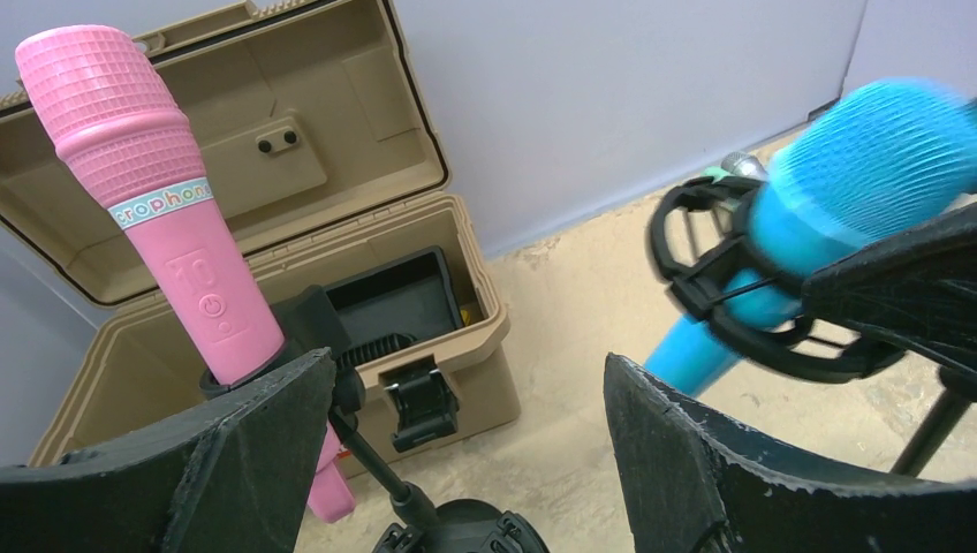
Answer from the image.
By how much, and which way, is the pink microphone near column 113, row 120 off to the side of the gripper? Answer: left: 5.1 inches
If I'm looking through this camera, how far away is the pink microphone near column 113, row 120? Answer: about 6.9 inches
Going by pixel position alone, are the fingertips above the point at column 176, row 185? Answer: no
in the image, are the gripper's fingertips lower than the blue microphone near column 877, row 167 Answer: yes
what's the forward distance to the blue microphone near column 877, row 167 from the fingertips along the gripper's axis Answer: about 1.4 inches
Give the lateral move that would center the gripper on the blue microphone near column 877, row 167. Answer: right: 4.6 inches
